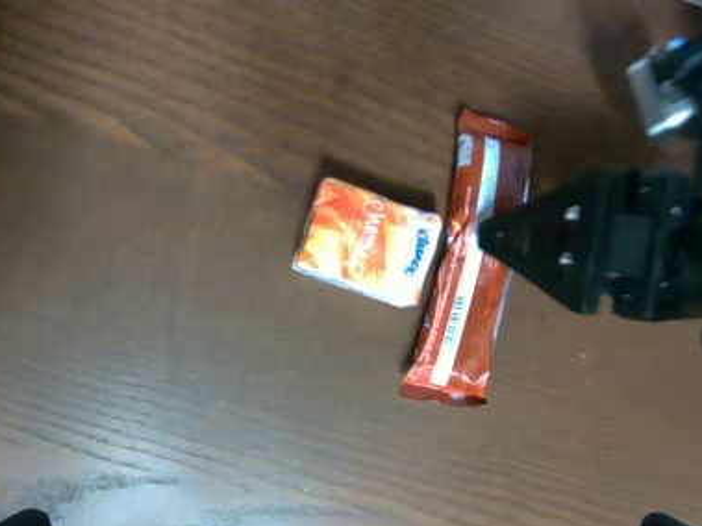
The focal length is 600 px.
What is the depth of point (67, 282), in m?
0.34
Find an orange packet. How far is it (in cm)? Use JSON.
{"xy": [447, 378], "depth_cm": 34.9}
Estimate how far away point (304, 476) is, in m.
0.37
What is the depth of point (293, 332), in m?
0.36
